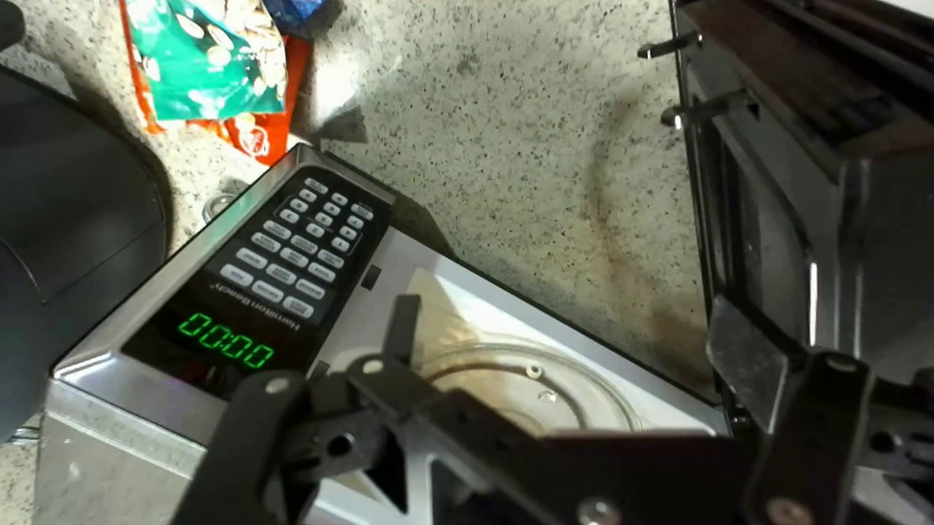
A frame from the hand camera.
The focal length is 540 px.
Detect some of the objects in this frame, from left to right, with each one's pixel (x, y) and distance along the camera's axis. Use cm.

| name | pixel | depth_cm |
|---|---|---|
| black appliance | [84, 221] | 42.3 |
| green snack bag | [198, 59] | 39.2 |
| orange snack bag | [263, 137] | 43.0 |
| glass turntable plate | [542, 391] | 51.5 |

